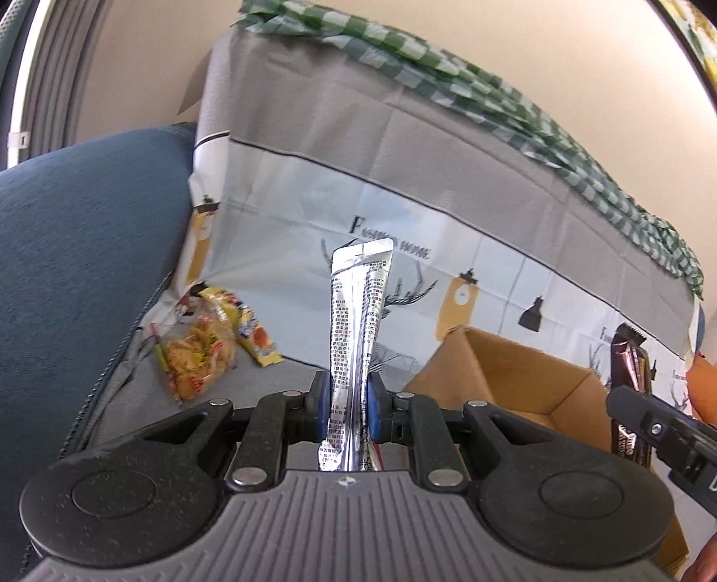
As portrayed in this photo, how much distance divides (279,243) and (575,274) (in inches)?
22.82

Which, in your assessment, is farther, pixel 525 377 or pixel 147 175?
pixel 525 377

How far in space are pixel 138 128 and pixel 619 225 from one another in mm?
1110

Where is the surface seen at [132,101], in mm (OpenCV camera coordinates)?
(-474, -434, 520)

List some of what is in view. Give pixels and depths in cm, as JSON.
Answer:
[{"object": "grey cloth", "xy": [287, 372], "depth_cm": 36.5}, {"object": "slim sachet", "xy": [359, 323], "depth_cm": 13.7}]

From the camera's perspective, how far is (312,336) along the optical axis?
435mm

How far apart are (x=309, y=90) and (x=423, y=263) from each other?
1.042ft

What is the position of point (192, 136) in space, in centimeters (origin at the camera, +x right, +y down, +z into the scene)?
(-24.2, -25.3, 43.1)

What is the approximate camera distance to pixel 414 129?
46.0 centimetres

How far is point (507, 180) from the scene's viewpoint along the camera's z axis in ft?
1.649

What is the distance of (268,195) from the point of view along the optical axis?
450 mm

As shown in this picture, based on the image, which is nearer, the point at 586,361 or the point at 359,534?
the point at 359,534

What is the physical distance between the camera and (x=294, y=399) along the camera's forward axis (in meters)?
0.100

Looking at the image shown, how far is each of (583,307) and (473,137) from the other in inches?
17.02

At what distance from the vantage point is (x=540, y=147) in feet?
1.582

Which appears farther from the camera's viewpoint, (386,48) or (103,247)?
(386,48)

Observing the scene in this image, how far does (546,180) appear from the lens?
512mm

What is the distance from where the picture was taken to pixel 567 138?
60.8 cm
